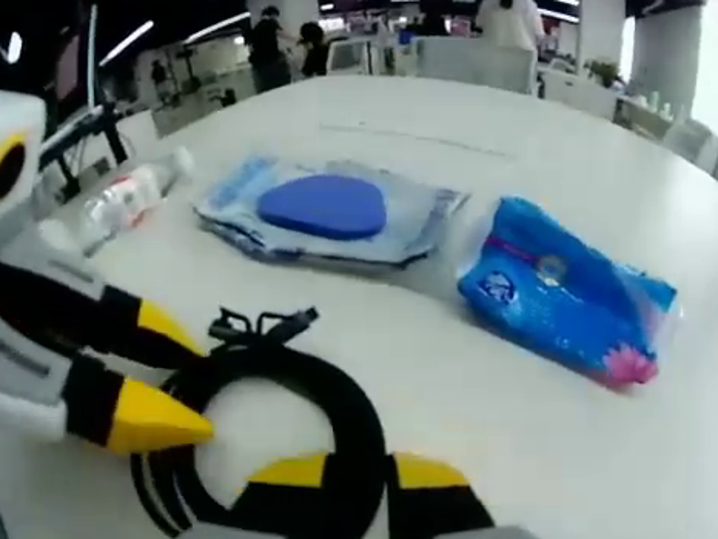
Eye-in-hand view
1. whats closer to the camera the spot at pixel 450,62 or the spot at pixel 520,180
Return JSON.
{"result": "spot at pixel 520,180"}
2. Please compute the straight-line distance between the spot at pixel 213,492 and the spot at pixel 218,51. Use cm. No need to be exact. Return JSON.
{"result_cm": 585}
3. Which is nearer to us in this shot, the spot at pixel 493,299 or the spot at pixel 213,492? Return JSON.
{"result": "spot at pixel 213,492"}
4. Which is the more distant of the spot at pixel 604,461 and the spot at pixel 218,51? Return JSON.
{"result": "spot at pixel 218,51"}
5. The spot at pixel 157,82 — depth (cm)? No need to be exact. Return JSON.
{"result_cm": 395}
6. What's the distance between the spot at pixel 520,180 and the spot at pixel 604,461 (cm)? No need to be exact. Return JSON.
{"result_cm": 27}
